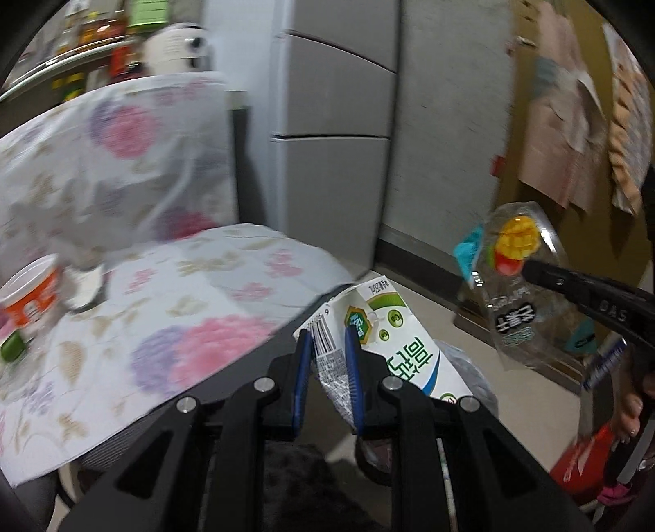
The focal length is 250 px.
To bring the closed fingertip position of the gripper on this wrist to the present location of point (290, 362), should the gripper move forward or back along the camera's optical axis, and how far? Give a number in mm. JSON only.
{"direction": "back", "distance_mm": 42}

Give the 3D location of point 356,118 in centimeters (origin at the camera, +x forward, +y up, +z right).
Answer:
(64.2, 46.7, 8.7)

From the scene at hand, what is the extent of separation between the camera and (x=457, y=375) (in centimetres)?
13.1

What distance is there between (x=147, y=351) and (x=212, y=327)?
78mm

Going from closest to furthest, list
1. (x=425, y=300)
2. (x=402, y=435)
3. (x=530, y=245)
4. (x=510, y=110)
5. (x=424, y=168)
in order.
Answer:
(x=402, y=435) < (x=530, y=245) < (x=510, y=110) < (x=424, y=168) < (x=425, y=300)

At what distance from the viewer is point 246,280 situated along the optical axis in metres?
0.304

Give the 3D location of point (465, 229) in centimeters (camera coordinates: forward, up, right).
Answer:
(86.3, 18.0, 53.8)

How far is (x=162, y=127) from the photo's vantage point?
33.0cm

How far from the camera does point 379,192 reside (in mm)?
927

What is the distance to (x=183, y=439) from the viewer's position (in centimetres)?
4.7

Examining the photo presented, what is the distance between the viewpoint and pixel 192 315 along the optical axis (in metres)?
0.250

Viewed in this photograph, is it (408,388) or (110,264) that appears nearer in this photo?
(408,388)

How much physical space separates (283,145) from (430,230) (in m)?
0.703

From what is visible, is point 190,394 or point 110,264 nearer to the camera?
point 190,394

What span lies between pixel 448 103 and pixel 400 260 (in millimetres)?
718

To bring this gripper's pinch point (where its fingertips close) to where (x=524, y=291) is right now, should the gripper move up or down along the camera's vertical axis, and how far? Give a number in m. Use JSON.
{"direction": "up", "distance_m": 0.023}

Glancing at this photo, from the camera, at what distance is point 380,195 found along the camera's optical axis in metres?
0.944

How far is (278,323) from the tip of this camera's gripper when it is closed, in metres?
0.127

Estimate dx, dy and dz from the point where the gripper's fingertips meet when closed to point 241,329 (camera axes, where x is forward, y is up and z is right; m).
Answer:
(0.107, -0.019, -0.085)

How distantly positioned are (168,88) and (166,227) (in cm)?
28.7

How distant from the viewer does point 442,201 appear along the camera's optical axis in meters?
0.879

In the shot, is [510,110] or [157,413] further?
[510,110]

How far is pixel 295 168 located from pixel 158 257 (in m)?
0.370

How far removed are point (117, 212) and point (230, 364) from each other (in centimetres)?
36.9

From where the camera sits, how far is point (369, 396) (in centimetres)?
7.2

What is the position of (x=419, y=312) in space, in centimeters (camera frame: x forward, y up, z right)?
(94.9, -14.6, 36.9)

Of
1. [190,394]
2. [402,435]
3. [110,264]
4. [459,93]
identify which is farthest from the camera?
[459,93]
